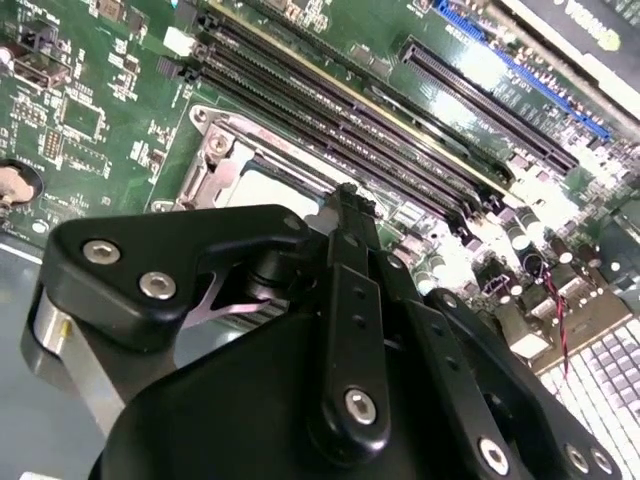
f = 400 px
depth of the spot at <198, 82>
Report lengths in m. Around 0.162 meters.
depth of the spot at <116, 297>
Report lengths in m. Around 0.066 meters.
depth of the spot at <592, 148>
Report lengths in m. Around 0.172 meters.
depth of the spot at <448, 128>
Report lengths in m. Around 0.169 meters.
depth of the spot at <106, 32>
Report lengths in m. Around 0.153 meters.
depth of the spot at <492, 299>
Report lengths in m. Around 0.227 meters.
